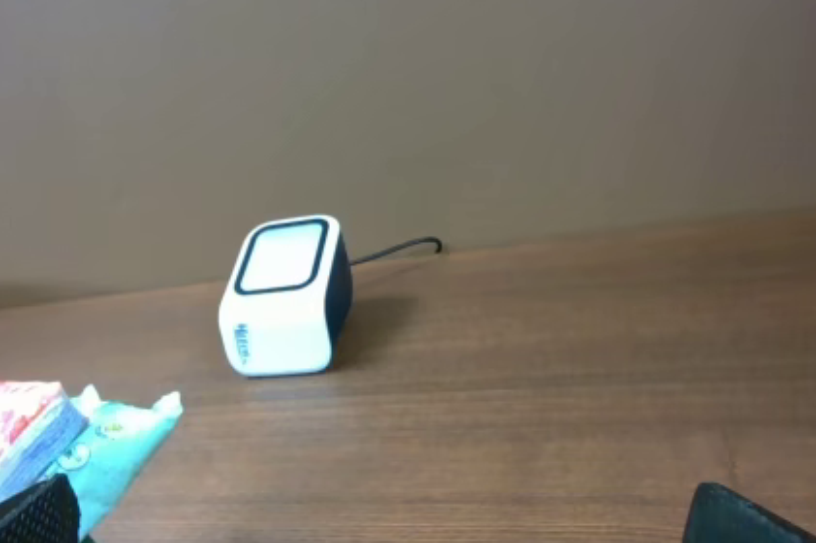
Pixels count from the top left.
For alignment with the green snack bag @ x=109, y=450, would you move the gripper left or right?
(A) right
(B) left
(B) left
How far forward is the green snack bag @ x=109, y=450, measured from the fingertips along where the gripper points?
(A) 0.21 metres
(B) 0.13 metres
(B) 0.13 metres
